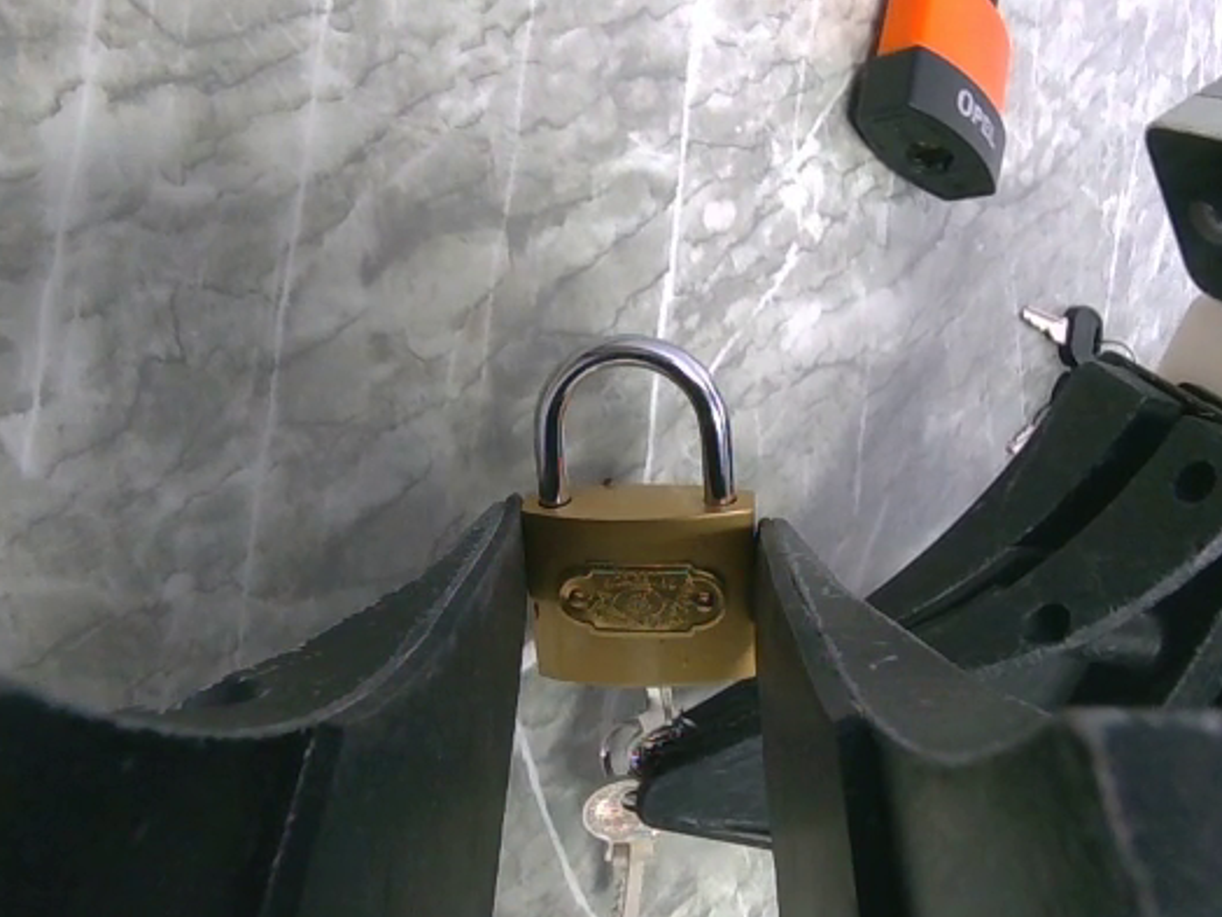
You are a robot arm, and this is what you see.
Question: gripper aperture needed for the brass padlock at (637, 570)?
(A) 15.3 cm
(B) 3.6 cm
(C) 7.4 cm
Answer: B

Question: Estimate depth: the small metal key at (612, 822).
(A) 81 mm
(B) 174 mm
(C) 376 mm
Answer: B

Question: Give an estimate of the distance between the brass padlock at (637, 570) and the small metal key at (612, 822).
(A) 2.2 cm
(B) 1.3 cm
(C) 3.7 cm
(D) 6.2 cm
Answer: D

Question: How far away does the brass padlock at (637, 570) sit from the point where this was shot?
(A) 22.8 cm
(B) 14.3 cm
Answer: B

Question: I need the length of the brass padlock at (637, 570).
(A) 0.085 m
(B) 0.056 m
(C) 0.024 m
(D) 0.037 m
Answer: B

